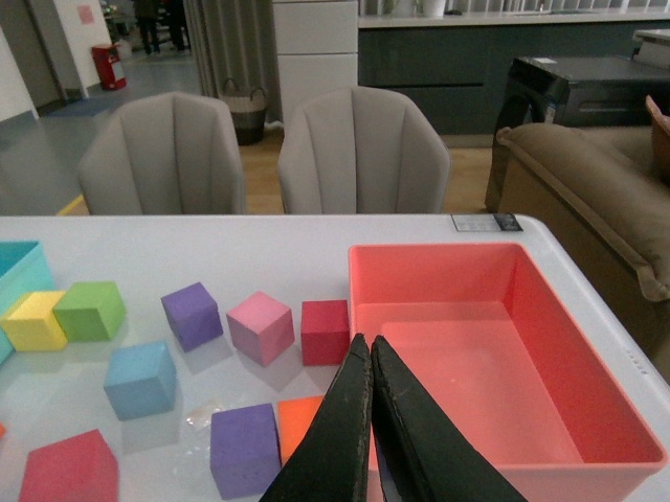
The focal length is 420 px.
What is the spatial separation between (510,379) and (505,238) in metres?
0.362

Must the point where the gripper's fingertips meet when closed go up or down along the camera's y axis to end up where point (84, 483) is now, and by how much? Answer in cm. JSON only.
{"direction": "down", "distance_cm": 17.8}

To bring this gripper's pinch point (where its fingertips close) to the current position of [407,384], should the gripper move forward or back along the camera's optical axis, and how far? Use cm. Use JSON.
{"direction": "back", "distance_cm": 2.0}

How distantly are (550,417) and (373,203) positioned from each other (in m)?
0.823

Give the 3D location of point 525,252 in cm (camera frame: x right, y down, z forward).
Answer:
(25.9, -0.5, 56.8)

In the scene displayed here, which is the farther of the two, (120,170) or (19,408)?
(120,170)

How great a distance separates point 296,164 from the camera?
109.7cm

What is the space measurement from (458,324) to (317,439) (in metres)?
0.570

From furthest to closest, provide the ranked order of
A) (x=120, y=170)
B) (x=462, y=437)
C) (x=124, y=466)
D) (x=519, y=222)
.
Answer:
(x=120, y=170)
(x=519, y=222)
(x=124, y=466)
(x=462, y=437)

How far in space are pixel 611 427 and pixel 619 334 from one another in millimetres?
254

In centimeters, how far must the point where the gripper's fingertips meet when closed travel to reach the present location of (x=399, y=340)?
49.3

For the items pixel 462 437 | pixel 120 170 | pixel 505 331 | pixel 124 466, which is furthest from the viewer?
pixel 120 170

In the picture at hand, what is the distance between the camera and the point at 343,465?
0.062 m

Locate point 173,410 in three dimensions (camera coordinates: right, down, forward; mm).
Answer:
(-195, 186, 497)

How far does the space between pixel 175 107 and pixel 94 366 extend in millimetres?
807

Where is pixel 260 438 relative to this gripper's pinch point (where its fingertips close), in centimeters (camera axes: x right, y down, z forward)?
(-7.9, 15.1, 29.2)

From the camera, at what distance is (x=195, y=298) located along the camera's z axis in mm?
572

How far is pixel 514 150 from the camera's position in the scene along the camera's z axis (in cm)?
155.6

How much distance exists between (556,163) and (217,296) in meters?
1.133

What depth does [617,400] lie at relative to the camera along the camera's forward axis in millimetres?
380

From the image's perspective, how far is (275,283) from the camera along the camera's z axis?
0.700 m

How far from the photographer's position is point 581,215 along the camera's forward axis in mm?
1126

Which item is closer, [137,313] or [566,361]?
[566,361]

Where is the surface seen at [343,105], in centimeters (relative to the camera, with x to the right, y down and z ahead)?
(2.3, -40.6, 112.0)

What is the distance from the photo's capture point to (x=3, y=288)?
21.75 inches

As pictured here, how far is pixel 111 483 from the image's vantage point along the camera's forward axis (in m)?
0.404
